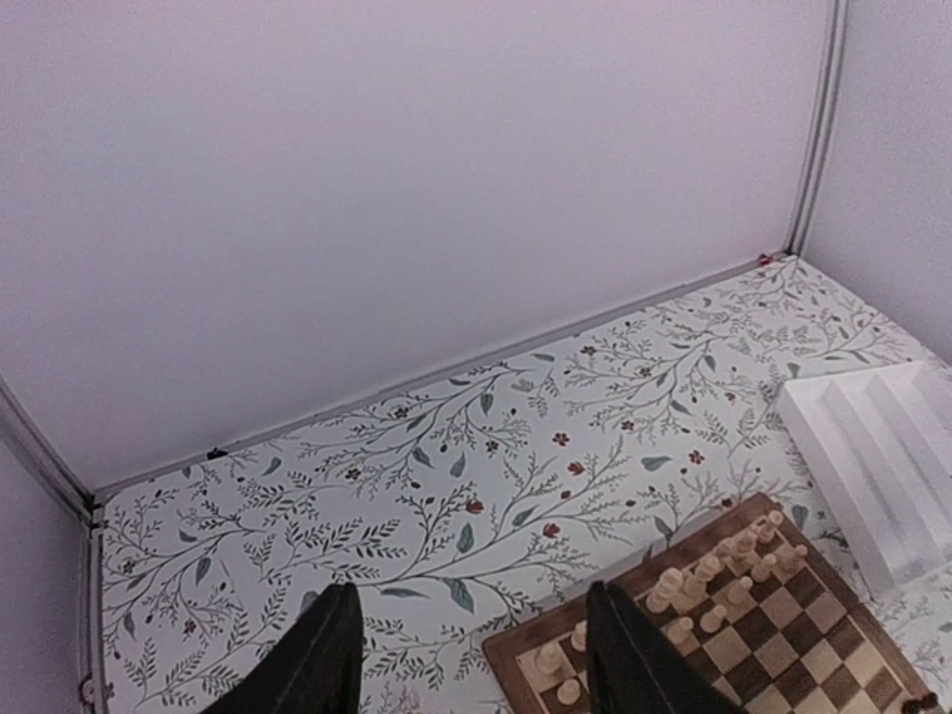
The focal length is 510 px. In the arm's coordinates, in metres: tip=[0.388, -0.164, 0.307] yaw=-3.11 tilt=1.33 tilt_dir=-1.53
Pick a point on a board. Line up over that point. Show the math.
Board: pixel (801, 647)
Where the gripper would land: below the picture
Offset right in the picture ~ 0.240 m
Offset up in the picture ~ 0.039 m
Picture right, in the arm's axes = (cos(yaw), sin(yaw)) = (cos(-3.11), sin(-3.11)) = (-1.000, -0.032)
Picture up, in the arm's axes = (-sin(yaw), cos(yaw)) = (0.032, -1.000)
Move = offset right * picture right + offset up * picture up = 0.240 * (-1.000, -0.032) + 0.039 * (0.032, -1.000) = (-0.239, -0.047) m
Goal = tip + move = (0.388, -0.164) + (-0.239, -0.047) = (0.149, -0.211) m
Length of the move = sqrt((-0.239)**2 + (-0.047)**2) = 0.244 m
Lined up before moving (within 0.02 m)? 0.244 >= 0.02, so no
